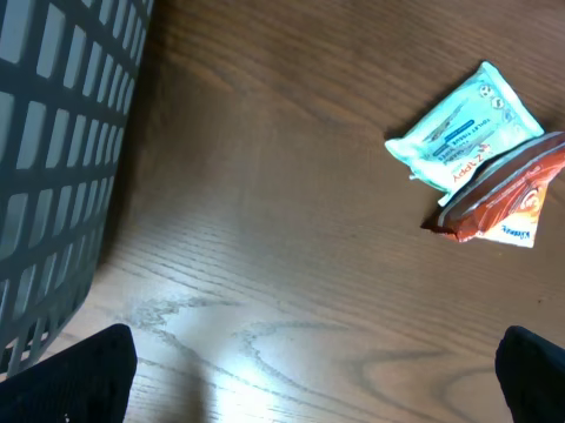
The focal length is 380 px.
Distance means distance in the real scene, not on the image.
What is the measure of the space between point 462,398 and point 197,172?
1.173 ft

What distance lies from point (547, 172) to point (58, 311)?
15.46 inches

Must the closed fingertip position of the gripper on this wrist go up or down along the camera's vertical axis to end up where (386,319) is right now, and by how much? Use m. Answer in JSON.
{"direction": "down", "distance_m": 0.073}

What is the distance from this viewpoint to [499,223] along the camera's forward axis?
336 millimetres

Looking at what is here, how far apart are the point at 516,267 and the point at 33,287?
1.340ft

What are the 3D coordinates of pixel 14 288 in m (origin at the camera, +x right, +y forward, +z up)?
(-0.120, 0.181, -0.035)

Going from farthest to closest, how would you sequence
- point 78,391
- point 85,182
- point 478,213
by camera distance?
1. point 478,213
2. point 85,182
3. point 78,391

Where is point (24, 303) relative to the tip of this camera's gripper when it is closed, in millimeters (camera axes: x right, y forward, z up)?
(-132, 100, -11)

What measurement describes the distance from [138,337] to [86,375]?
295mm

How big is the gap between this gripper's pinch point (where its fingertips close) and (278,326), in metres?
0.280

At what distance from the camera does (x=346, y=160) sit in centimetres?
35.0

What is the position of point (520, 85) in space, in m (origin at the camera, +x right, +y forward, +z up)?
(0.234, 0.355, 0.124)

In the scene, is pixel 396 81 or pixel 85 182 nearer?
pixel 85 182

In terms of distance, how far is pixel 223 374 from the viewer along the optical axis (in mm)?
366

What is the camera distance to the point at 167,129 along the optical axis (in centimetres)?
33.6

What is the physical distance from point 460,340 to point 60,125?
39.0 centimetres

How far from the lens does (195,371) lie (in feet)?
1.192

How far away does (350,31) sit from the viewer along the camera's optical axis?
33.7 cm

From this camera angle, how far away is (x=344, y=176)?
13.86 inches

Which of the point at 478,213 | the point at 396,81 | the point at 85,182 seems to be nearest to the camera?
the point at 85,182

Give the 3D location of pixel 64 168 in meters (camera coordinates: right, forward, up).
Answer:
(-0.111, 0.204, 0.022)

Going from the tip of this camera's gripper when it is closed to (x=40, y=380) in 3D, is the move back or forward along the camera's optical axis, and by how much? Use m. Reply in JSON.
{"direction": "back", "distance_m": 0.023}

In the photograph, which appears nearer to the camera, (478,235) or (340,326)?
(478,235)

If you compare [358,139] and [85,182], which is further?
[358,139]

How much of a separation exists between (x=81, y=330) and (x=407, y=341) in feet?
1.004

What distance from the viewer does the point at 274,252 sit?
1.167ft

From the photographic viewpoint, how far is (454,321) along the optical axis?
0.379m
